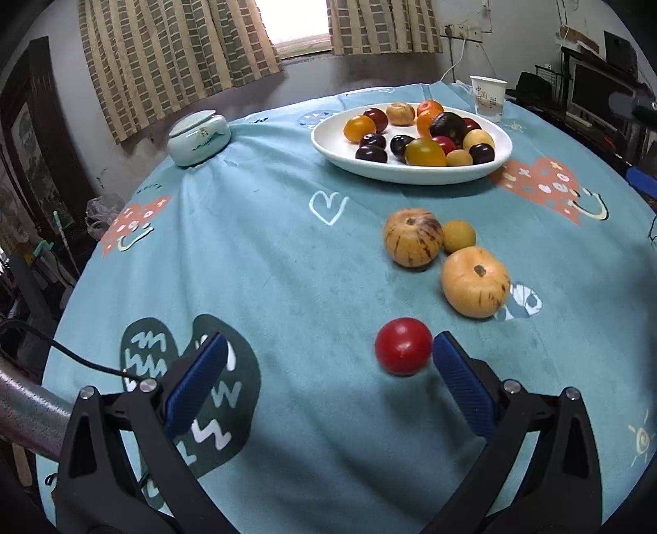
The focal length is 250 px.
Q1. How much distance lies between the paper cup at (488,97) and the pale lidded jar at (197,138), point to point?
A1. 536 millimetres

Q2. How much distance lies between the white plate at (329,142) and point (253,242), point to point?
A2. 174 millimetres

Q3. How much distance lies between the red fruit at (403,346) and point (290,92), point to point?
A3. 1125 millimetres

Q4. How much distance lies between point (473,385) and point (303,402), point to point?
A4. 88 millimetres

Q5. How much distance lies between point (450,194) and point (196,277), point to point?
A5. 246 millimetres

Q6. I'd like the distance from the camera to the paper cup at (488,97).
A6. 309 millimetres

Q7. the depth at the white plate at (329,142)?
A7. 301 millimetres

